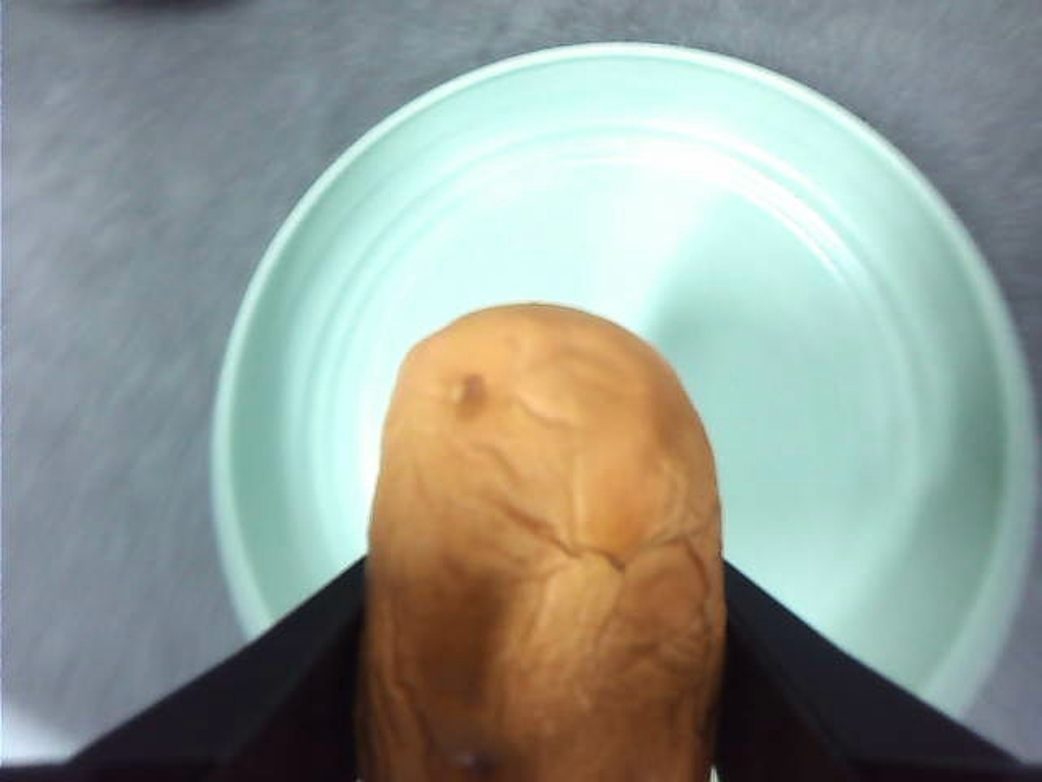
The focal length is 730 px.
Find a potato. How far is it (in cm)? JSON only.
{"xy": [544, 642], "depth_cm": 7.7}
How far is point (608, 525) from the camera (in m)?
0.08
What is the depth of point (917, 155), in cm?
20.1
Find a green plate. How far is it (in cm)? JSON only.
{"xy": [681, 194], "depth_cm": 20.4}
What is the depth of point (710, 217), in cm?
20.2
